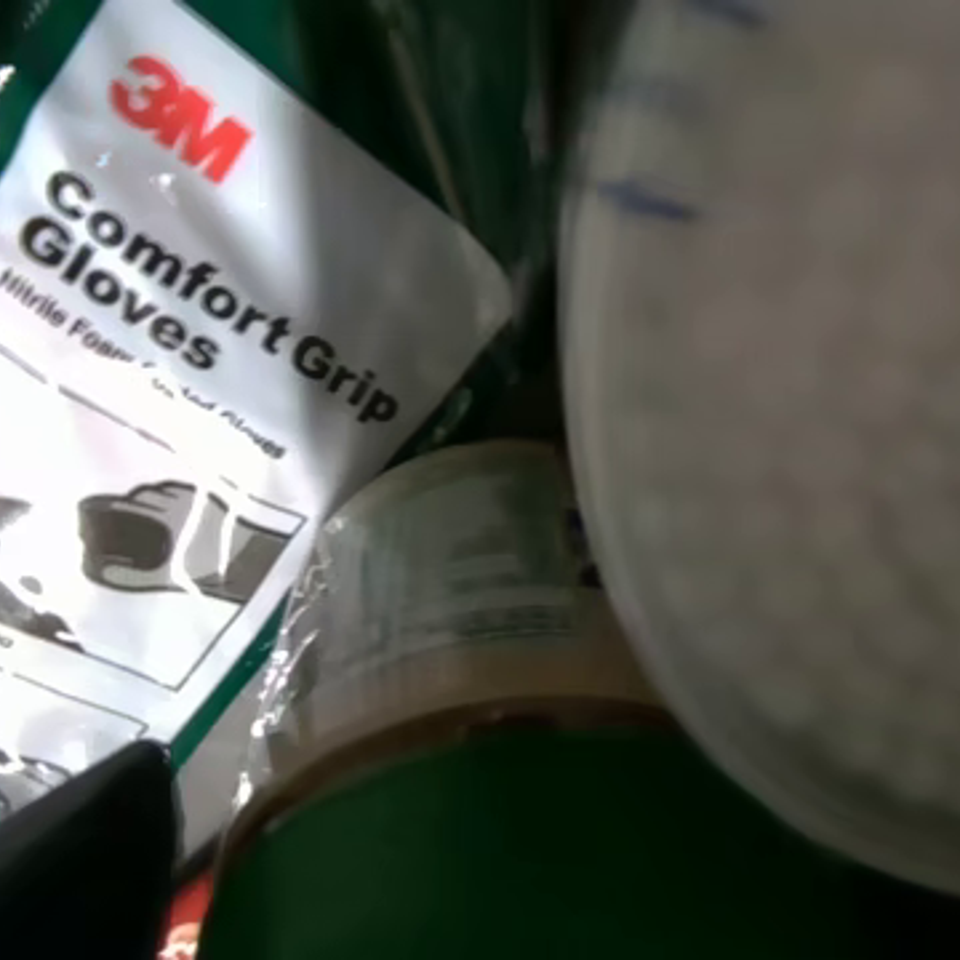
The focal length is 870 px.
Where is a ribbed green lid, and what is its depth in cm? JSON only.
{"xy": [540, 841], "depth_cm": 6.1}
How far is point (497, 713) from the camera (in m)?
0.070
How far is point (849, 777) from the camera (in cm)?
6.0
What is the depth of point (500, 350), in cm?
11.9
